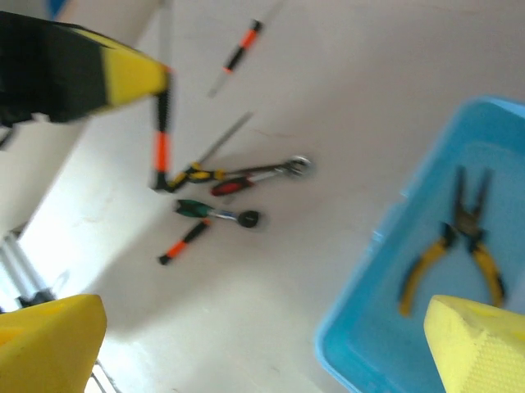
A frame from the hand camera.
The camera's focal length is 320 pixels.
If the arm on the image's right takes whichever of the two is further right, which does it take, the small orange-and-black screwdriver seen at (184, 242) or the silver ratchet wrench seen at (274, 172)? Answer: the silver ratchet wrench
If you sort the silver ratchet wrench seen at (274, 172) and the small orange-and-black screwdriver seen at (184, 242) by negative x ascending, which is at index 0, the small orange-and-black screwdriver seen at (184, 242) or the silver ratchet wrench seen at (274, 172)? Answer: the silver ratchet wrench
